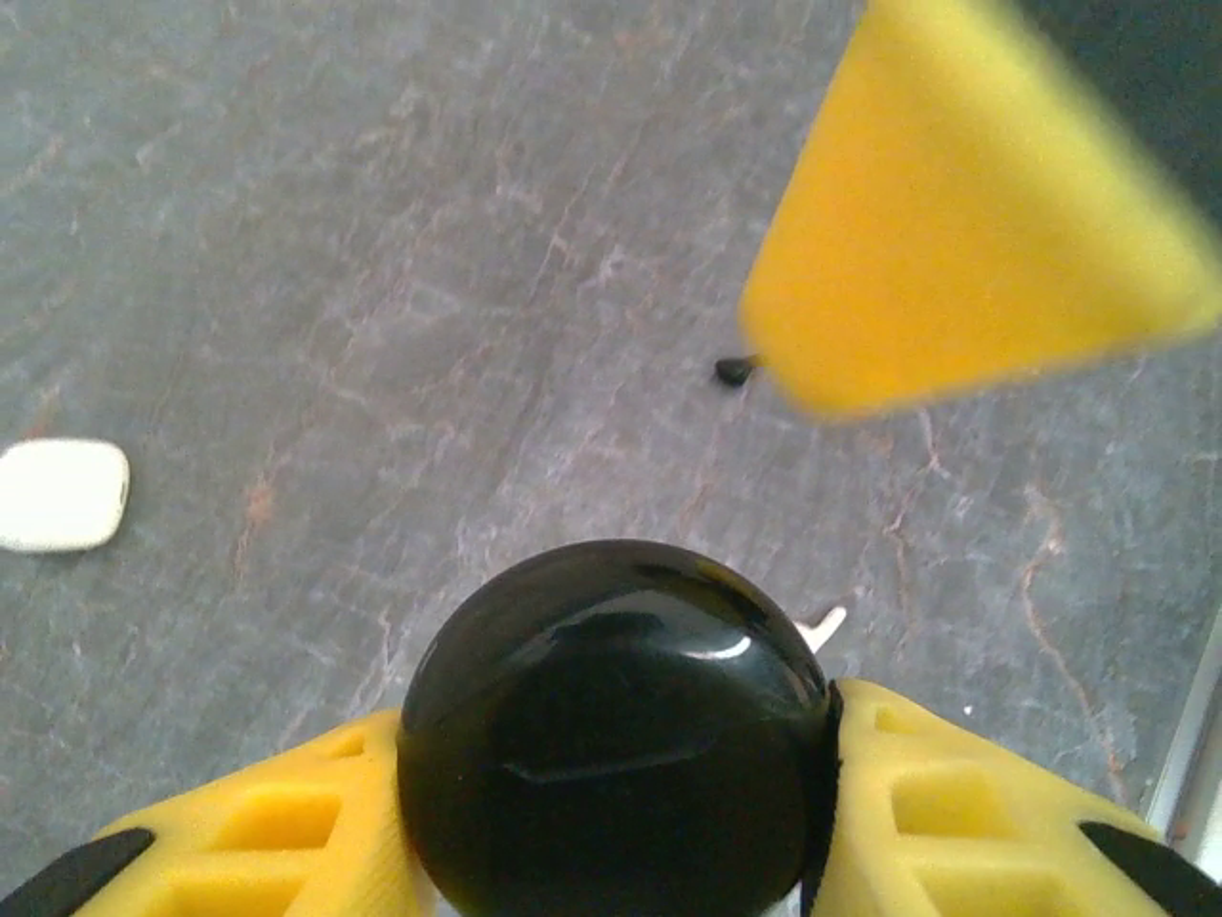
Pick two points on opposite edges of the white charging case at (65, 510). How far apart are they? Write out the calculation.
Actual span ≈ 4.5 cm
Edge pixels: (65, 438), (65, 551)
Span in pixels = 551 − 438 = 113 px
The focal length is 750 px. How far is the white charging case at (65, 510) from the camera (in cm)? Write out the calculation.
Distance = focal length × actual span ÷ span in pixels = 750 × 4.5 ÷ 113 = 29.9 cm
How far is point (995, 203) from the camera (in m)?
0.055
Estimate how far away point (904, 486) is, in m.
0.357
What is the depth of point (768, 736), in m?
0.075
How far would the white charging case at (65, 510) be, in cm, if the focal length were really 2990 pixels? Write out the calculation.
Distance = focal length × actual span ÷ span in pixels = 2990 × 4.5 ÷ 113 = 119.1 cm
